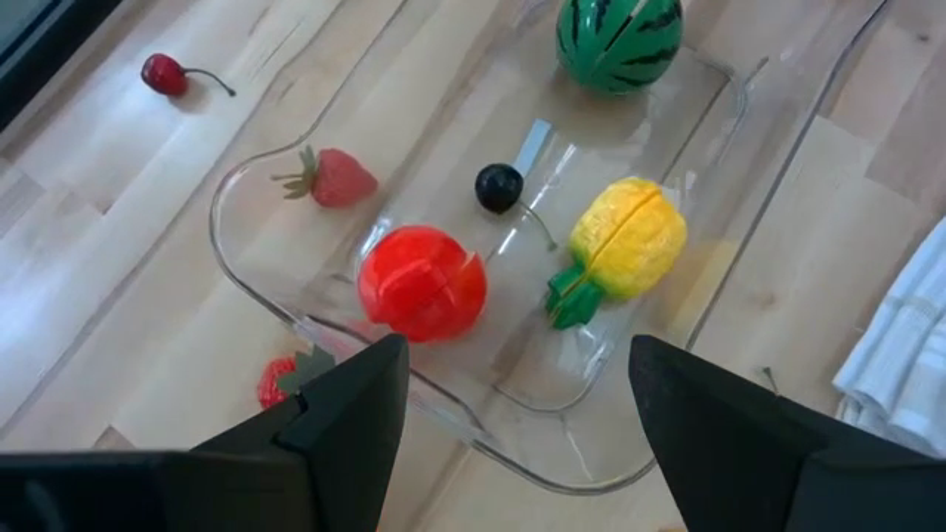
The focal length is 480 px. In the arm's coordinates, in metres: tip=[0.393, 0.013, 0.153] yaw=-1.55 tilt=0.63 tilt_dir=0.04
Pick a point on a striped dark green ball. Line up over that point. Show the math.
Striped dark green ball: pixel (618, 34)
Where the gripper would land: (502, 384)
Error right in the image ≈ 0.055 m
Error up in the image ≈ 0.160 m
Image right, in the arm's axes = (cos(yaw), sin(yaw)) = (cos(-1.55), sin(-1.55)) = (0.021, -1.000)
Image up, in the arm's axes = (-sin(yaw), cos(yaw)) = (1.000, 0.021)
Move = error right × image right + error up × image up = 0.055 × (0.021, -1.000) + 0.160 × (1.000, 0.021) = (0.161, -0.052) m
Target = tip + move = (0.393, 0.013) + (0.161, -0.052) = (0.554, -0.039) m
Length of the move = √(0.161² + (-0.052)²) = 0.169 m
Lined up before moving (within 0.02 m)? 0.169 ≥ 0.02, so no
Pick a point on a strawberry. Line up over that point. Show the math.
Strawberry: pixel (339, 176)
Where the gripper would land: (502, 384)
Error right in the image ≈ -0.086 m
Error up in the image ≈ 0.106 m
Image right, in the arm's axes = (cos(yaw), sin(yaw)) = (cos(-1.55), sin(-1.55)) = (0.021, -1.000)
Image up, in the arm's axes = (-sin(yaw), cos(yaw)) = (1.000, 0.021)
Move = error right × image right + error up × image up = -0.086 × (0.021, -1.000) + 0.106 × (1.000, 0.021) = (0.104, 0.088) m
Target = tip + move = (0.393, 0.013) + (0.104, 0.088) = (0.497, 0.101) m
Length of the move = √(0.104² + 0.088²) = 0.136 m
Lined up before moving (within 0.02 m)? 0.136 ≥ 0.02, so no
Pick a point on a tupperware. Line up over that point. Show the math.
Tupperware: pixel (265, 284)
Where the gripper would land: (502, 384)
Error right in the image ≈ -0.133 m
Error up in the image ≈ 0.055 m
Image right, in the arm's axes = (cos(yaw), sin(yaw)) = (cos(-1.55), sin(-1.55)) = (0.021, -1.000)
Image up, in the arm's axes = (-sin(yaw), cos(yaw)) = (1.000, 0.021)
Move = error right × image right + error up × image up = -0.133 × (0.021, -1.000) + 0.055 × (1.000, 0.021) = (0.052, 0.134) m
Target = tip + move = (0.393, 0.013) + (0.052, 0.134) = (0.445, 0.147) m
Length of the move = √(0.052² + 0.134²) = 0.144 m
Lined up before moving (within 0.02 m)? 0.144 ≥ 0.02, so no
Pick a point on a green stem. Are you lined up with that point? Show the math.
Green stem: pixel (575, 297)
Where the gripper would land: (502, 384)
Error right in the image ≈ 0.034 m
Error up in the image ≈ 0.038 m
Image right, in the arm's axes = (cos(yaw), sin(yaw)) = (cos(-1.55), sin(-1.55)) = (0.021, -1.000)
Image up, in the arm's axes = (-sin(yaw), cos(yaw)) = (1.000, 0.021)
Move = error right × image right + error up × image up = 0.034 × (0.021, -1.000) + 0.038 × (1.000, 0.021) = (0.039, -0.033) m
Target = tip + move = (0.393, 0.013) + (0.039, -0.033) = (0.432, -0.020) m
Length of the move = √(0.039² + (-0.033)²) = 0.051 m
Lined up (within 0.02 m)? 0.051 ≥ 0.02, so no
